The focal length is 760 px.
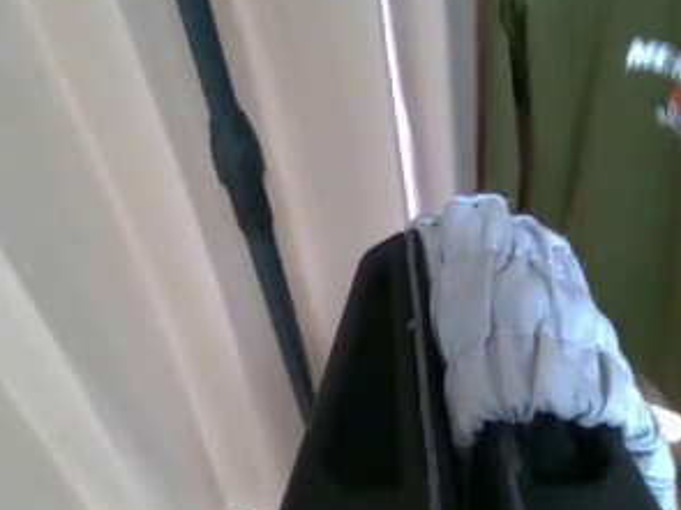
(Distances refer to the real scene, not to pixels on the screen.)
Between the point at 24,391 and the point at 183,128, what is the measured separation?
1.288 ft

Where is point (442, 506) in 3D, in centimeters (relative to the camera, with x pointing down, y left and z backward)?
(2.8, -1.1, -8.2)

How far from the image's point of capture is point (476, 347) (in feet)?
0.315

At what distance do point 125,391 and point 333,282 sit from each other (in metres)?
0.271

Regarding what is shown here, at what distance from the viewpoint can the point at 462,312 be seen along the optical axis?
0.102 m

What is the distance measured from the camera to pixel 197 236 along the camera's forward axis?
2.458 ft

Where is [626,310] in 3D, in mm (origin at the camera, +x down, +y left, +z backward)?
(55, -287, -744)

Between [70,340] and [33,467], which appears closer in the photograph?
[70,340]

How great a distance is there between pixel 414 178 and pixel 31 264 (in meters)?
0.373

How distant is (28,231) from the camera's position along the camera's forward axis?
70.1 cm

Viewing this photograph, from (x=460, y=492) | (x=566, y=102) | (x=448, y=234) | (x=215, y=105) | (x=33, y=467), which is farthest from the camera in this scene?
(x=33, y=467)

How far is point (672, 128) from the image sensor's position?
59.1 cm

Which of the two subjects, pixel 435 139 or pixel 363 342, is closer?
pixel 363 342

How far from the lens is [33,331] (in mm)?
767

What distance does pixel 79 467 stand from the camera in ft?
3.190

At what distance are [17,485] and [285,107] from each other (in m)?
0.615

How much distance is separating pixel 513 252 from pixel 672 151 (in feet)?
1.814

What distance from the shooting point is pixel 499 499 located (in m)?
0.080

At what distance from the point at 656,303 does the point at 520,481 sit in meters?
0.689

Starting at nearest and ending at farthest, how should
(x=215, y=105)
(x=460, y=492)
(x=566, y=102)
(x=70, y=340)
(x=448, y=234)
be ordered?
(x=460, y=492) < (x=448, y=234) < (x=215, y=105) < (x=566, y=102) < (x=70, y=340)

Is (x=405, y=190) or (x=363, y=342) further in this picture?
(x=405, y=190)

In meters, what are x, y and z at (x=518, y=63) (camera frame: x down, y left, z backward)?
(-0.167, -0.155, -0.662)

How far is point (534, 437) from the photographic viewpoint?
0.087 m
